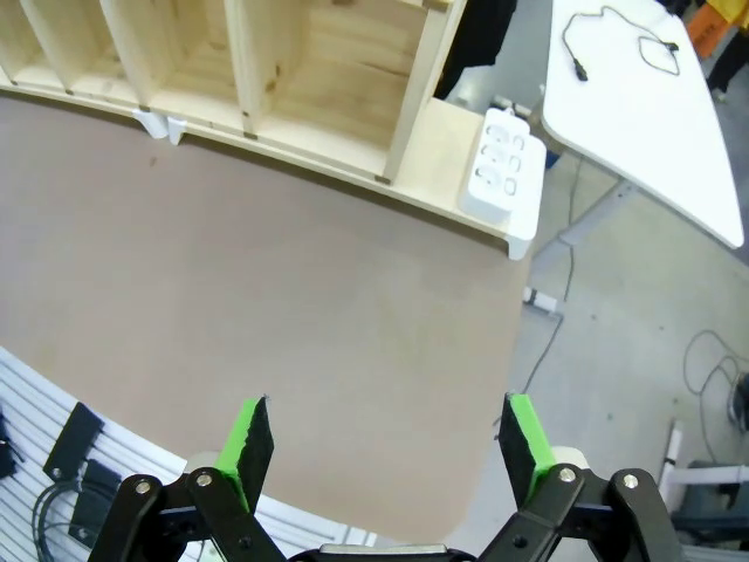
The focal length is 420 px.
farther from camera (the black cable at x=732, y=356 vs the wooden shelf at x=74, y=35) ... The black cable.
